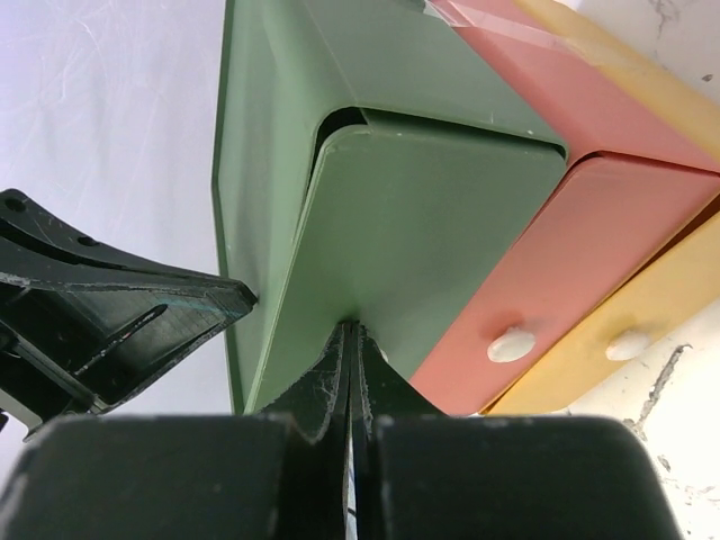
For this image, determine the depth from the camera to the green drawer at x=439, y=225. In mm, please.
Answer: 118 mm, roughly.
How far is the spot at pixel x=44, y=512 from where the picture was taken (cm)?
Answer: Looks like 3 cm.
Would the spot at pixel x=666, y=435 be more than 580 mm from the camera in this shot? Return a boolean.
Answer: false
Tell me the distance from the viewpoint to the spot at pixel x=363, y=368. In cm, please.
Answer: I'd say 10 cm.
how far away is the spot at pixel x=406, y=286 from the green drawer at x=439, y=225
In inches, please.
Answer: That's roughly 1 in.
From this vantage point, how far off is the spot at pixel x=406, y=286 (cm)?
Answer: About 14 cm from the camera.
